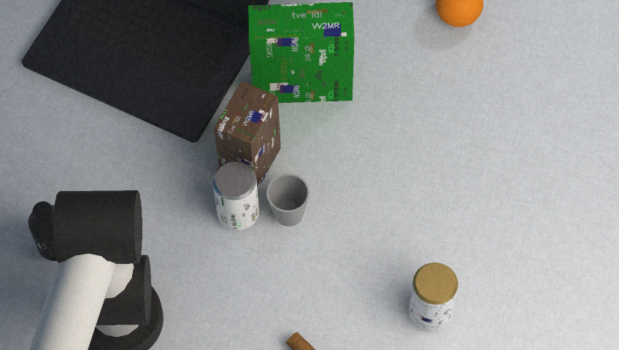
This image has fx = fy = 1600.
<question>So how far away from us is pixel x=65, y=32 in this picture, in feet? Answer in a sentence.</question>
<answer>Pixel x=65, y=32 appears at a camera distance of 8.7 ft.</answer>
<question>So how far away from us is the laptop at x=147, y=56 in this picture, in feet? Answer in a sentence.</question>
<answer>The laptop at x=147, y=56 appears at a camera distance of 8.6 ft.</answer>
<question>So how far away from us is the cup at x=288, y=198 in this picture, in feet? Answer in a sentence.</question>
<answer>The cup at x=288, y=198 appears at a camera distance of 8.2 ft.</answer>
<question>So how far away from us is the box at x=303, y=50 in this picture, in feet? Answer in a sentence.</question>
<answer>The box at x=303, y=50 appears at a camera distance of 8.0 ft.</answer>
